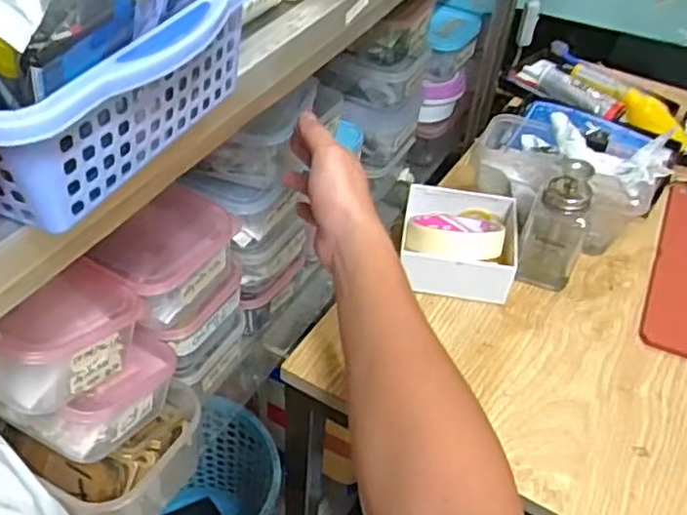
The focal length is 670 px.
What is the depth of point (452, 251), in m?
0.608
